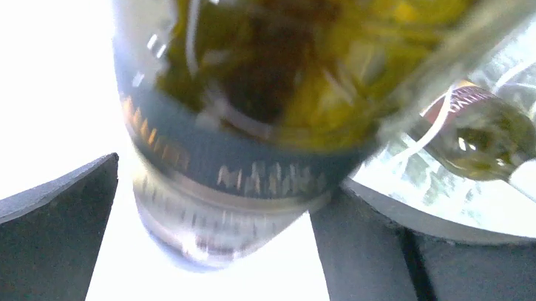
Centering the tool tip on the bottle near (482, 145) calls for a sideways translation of 21.8 cm right.
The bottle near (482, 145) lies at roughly 26.0 cm from the camera.
